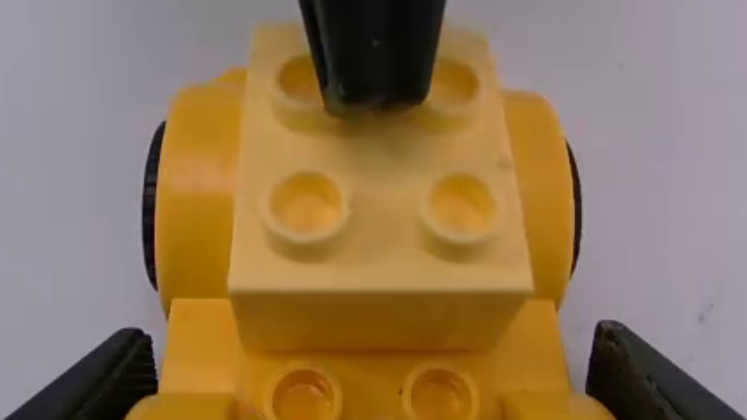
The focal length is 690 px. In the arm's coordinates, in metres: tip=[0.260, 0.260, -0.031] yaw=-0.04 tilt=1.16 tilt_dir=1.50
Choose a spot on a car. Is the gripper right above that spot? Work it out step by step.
Car: pixel (201, 192)
Spot straight below the gripper: (369, 366)
Gap right in the image ≈ -0.023 m
Gap up in the image ≈ 0.014 m
Image right, in the arm's axes = (cos(yaw), sin(yaw)) = (cos(-0.04), sin(-0.04)) = (0.999, -0.040)
Image up, in the arm's axes = (-sin(yaw), cos(yaw)) = (0.040, 0.999)
Move = gap right × image right + gap up × image up = -0.023 × (0.999, -0.040) + 0.014 × (0.040, 0.999) = (-0.022, 0.015) m
Goal = tip + move = (0.260, 0.260) + (-0.022, 0.015) = (0.238, 0.275) m
Length of the move = √((-0.022)² + 0.015²) = 0.027 m
Lined up (within 0.02 m)? 0.027 ≥ 0.02, so no
